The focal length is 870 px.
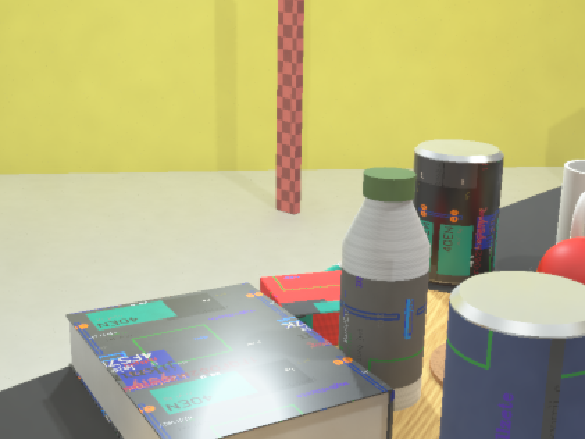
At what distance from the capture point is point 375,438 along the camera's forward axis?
46.7cm

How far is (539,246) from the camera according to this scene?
80.7 centimetres

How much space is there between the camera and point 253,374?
0.479 meters

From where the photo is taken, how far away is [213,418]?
43.3cm

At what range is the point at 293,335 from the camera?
52.7 cm

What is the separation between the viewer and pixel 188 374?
479 millimetres

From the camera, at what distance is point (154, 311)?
56.2 cm
